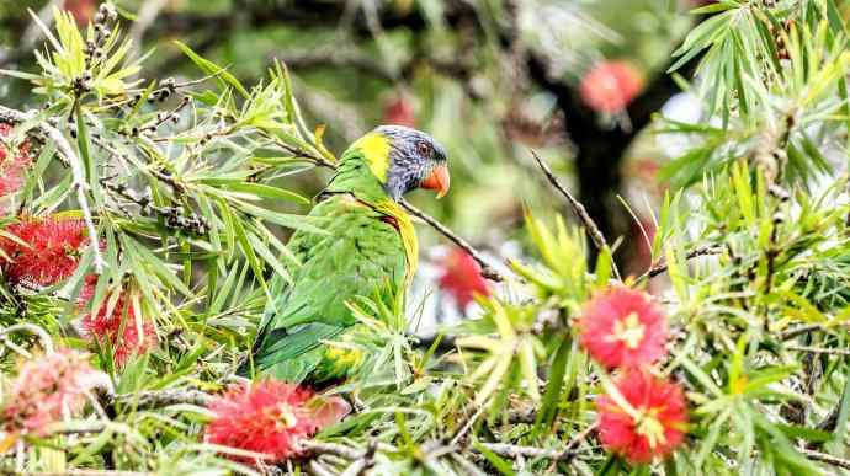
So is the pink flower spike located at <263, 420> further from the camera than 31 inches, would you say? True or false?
true
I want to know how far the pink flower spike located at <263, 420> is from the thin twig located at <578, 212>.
11.3 inches
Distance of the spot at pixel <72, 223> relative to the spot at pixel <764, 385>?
21.3 inches
